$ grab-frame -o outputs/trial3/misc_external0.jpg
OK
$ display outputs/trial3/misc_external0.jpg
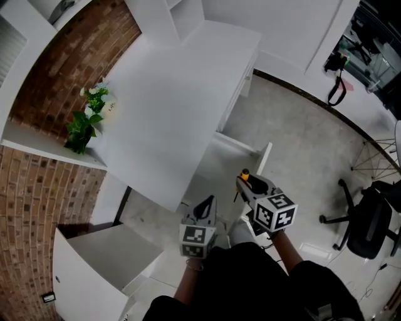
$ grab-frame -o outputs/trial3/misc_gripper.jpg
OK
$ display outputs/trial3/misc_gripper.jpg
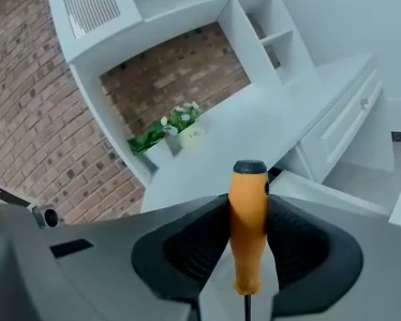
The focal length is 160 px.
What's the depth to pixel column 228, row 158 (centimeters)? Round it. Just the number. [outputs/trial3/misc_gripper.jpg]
39
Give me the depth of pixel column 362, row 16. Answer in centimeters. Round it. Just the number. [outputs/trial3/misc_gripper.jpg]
33
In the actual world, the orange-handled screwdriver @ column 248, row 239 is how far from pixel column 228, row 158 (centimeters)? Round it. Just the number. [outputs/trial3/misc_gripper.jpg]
29
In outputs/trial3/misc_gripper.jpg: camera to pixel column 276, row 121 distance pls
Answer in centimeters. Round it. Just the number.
39
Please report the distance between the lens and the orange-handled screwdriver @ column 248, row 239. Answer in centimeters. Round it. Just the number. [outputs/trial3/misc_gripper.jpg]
11
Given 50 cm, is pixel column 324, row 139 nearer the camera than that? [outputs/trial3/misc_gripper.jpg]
yes
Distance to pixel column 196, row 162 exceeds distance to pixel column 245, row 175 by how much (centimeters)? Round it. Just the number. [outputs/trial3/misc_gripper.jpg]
41
